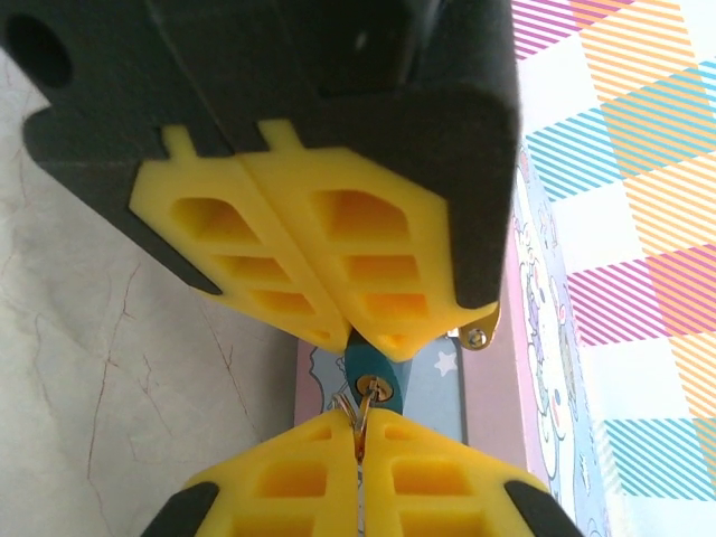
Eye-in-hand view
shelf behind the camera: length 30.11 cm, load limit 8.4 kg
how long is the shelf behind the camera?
the shelf behind the camera is 30.11 cm long.
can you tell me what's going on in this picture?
yellow and black gripper fingers are close around a small teal padlock and some metal keys, by a pastel box with cartoon drawings on it.
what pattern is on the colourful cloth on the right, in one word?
checkered
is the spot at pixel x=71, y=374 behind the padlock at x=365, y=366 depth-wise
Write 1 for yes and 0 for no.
1
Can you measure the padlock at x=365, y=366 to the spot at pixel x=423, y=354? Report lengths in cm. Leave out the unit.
3.1
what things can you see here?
yellow and black gripper fingers, a small padlock, keys, a pastel box, a checked cloth, a marbled surface
